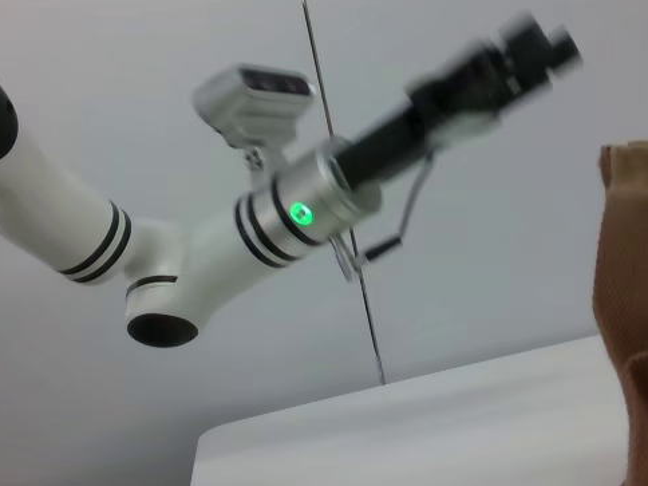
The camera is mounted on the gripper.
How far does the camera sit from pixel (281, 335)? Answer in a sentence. That's 0.834 meters.
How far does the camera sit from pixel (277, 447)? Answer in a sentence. That's 0.732 meters.
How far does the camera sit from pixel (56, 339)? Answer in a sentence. That's 0.821 meters.
